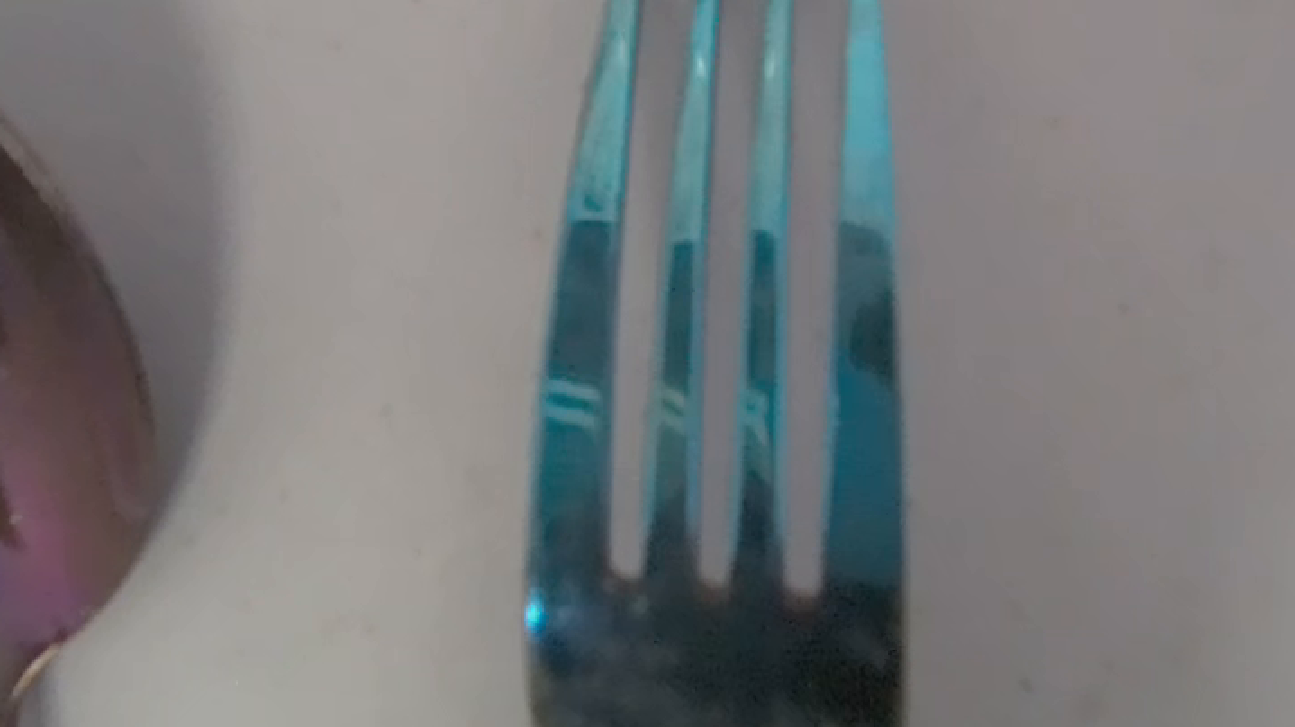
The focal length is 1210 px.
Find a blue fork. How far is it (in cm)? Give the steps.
Position in the image: (712, 691)
Edges: (526, 610), (899, 615)
Apparent size = sqrt((899 - 526)^2 + (615 - 610)^2) = 373 px
True size: about 2.6 cm
Depth = focal length * true size / apparent size = 1210 * 2.6 / 373 = 8.4 cm
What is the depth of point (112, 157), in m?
0.092
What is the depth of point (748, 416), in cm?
8.4
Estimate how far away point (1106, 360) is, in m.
0.085
